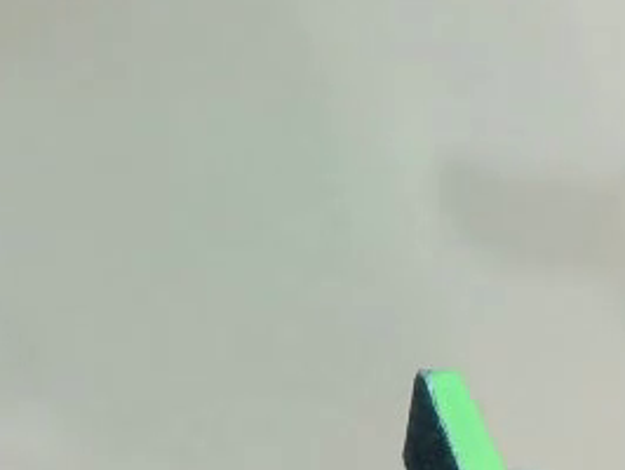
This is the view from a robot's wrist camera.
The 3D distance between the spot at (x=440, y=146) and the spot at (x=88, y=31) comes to 205 millimeters.
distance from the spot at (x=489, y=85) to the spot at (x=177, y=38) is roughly 166 millimeters
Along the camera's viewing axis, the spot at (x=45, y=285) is 484 millimeters out.
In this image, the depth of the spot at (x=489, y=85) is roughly 402 millimeters.
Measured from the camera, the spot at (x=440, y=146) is 412 millimeters away.
